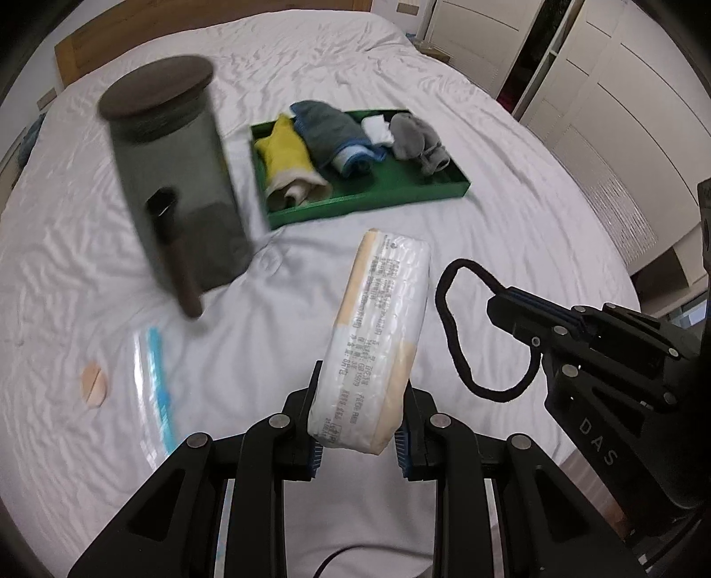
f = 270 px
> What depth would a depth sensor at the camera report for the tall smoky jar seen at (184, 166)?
15.5 cm, roughly.
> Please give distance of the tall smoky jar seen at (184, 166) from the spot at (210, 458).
19.0 cm or so.
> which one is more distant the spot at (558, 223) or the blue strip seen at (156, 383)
Farther: the spot at (558, 223)
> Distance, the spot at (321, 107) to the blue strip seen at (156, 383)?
About 43.2 cm.
